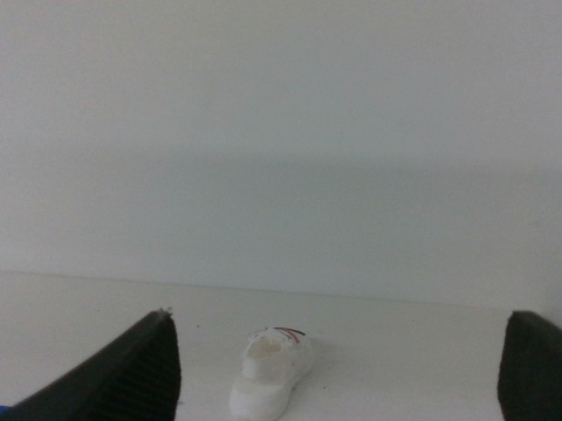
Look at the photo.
claw alignment to the shoe located at (278, 356) = left by 36mm; down by 209mm
tool tip to the shoe located at (278, 356) along axis = 295mm
